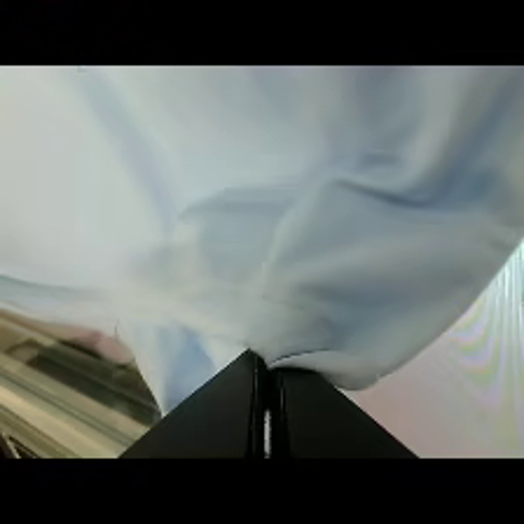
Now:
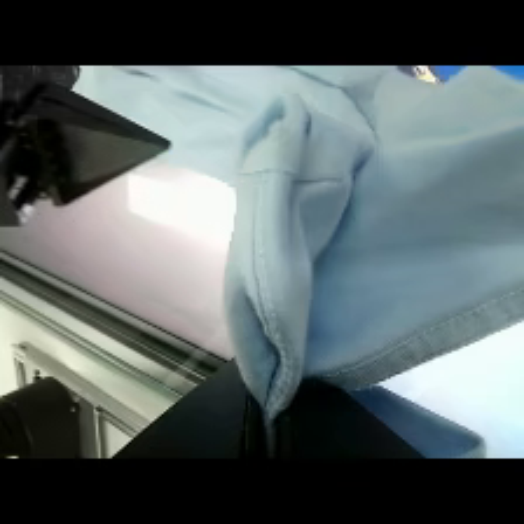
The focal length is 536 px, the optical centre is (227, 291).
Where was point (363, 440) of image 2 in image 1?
on the gripper
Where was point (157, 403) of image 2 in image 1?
[45, 409]
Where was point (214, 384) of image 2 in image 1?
on the gripper
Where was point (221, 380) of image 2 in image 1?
on the gripper
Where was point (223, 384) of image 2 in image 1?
on the gripper
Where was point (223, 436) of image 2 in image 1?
on the gripper
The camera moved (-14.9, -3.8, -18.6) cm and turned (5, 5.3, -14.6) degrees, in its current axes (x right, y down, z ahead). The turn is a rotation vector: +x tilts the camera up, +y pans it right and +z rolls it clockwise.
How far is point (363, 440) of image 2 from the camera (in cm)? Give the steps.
In image 1: it moves with the camera, so can't triangulate
Depth by eye ≈ 11.0 cm
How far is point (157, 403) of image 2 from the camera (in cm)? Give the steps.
In image 1: (45, 409)
Lens distortion: small
With the camera's turn undone = (45, 409) rotated by (-5, -5.3, 14.6) degrees = (-48, 405)
Disparity in x = -48 - 157 = -205 px
Pixels from centre = -48 - 227 = -275 px
Depth = (focal length · move right - pixels from centre · move ahead) / disparity = (536 · (-14.9) - (-275) · (-18.6)) / (-205) = (-7986.4 - 5115) / (-205) = -13101.4 / (-205) = 63.9 cm
